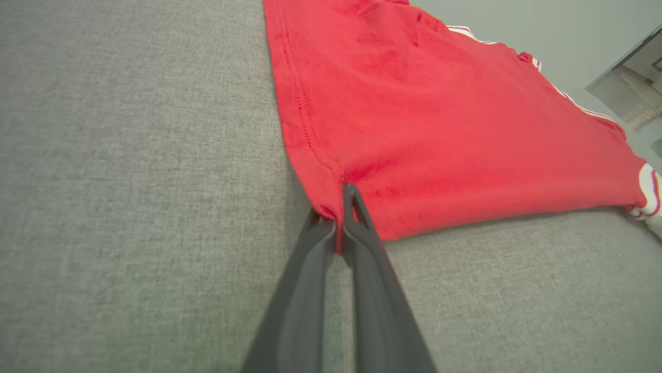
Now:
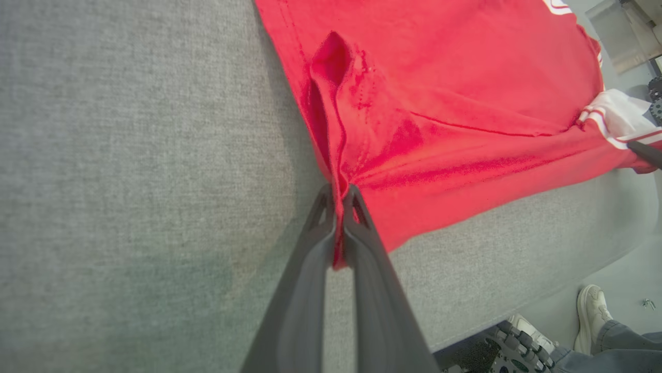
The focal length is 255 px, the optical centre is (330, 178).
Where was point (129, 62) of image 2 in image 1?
[177, 253]
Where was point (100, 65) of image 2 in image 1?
[147, 260]
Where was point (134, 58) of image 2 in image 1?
[183, 246]
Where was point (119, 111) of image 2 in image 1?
[163, 312]
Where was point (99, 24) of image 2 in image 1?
[150, 214]
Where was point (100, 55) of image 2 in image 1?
[148, 249]
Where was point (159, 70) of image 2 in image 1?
[206, 256]
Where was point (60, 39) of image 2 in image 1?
[109, 236]
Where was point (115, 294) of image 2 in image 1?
out of view
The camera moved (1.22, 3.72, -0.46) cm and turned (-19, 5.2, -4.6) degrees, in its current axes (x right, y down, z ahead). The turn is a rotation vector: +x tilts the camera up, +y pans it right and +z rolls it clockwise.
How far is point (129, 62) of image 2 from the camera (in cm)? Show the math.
Same point in image 1: (177, 253)
Lens distortion: too large to triangulate
Depth ≈ 9.6 cm
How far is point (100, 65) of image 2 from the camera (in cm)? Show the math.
Same point in image 1: (147, 260)
Lens distortion: too large to triangulate
Depth ≈ 9.2 cm
